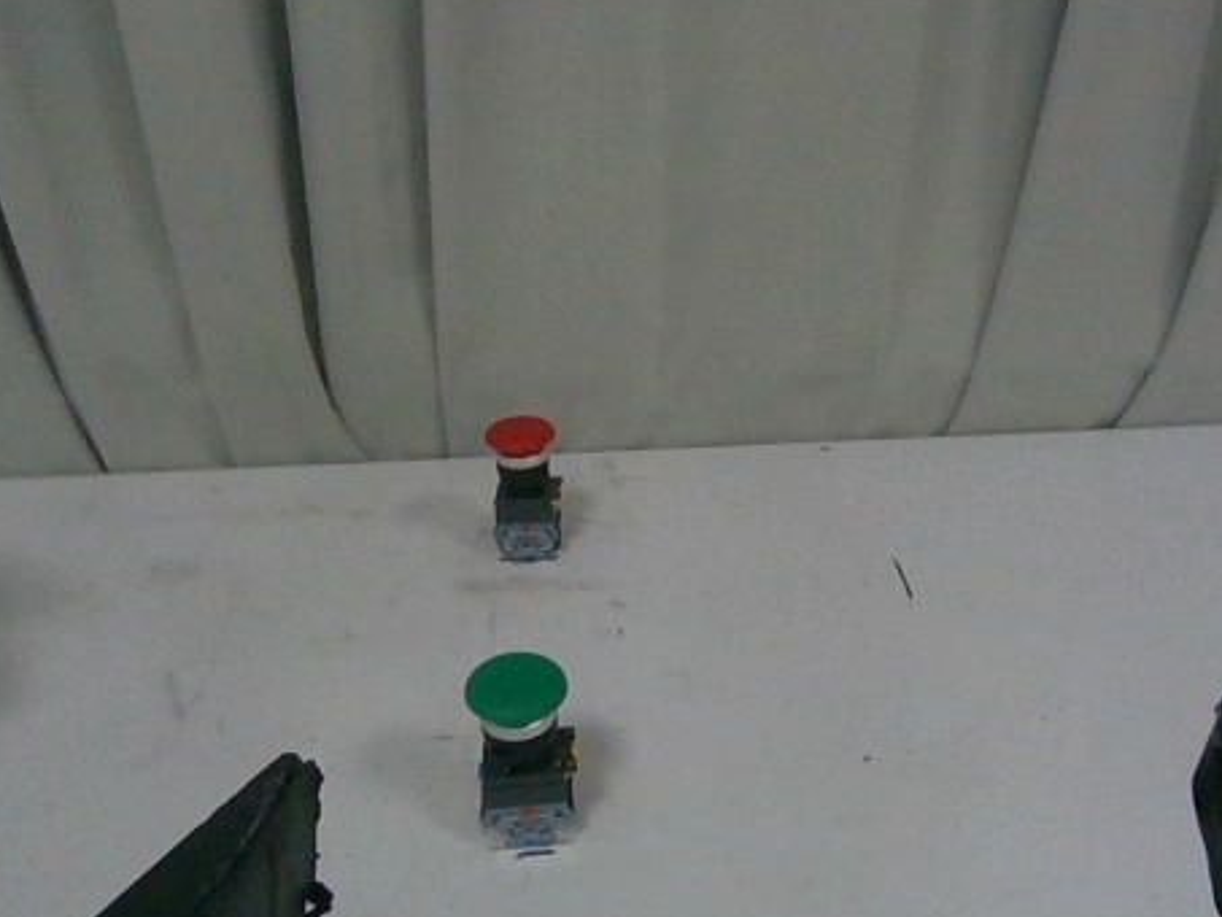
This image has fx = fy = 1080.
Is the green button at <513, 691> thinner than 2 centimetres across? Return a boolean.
False
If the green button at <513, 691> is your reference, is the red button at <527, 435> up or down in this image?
Up.
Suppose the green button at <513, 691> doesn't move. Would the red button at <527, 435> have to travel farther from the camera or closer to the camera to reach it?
Closer.
